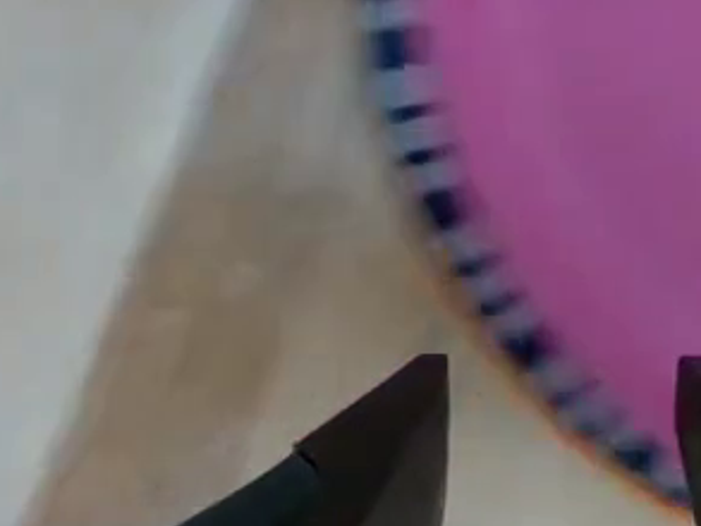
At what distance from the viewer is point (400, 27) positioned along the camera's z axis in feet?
0.391

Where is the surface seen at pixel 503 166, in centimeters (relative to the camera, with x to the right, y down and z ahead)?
(2.5, -1.6, 12.6)

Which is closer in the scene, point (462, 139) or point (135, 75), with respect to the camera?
point (462, 139)

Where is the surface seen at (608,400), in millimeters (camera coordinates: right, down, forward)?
(43, 23, 125)

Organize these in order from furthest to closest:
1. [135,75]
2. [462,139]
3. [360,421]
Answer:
[135,75], [462,139], [360,421]

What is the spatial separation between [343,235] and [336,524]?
98 mm

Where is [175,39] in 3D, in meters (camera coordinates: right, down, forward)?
(-0.032, -0.043, 0.155)

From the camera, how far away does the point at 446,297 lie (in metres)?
0.158

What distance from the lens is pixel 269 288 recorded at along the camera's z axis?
15.8cm

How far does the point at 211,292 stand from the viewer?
0.518 ft

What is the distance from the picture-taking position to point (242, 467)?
6.30 inches

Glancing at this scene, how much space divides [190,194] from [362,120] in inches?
1.42

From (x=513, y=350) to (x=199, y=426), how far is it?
68 millimetres

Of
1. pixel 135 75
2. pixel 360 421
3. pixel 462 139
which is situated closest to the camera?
pixel 360 421

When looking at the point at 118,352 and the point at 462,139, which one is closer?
the point at 462,139

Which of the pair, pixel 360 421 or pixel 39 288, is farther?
pixel 39 288

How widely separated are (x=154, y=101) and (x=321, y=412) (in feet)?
0.225

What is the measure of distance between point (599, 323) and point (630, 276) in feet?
0.038

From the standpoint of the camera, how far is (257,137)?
156 millimetres

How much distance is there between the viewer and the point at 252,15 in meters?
0.155

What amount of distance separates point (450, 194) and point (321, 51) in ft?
0.164

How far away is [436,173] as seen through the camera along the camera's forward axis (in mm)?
121

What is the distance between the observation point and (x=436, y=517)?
0.094 meters
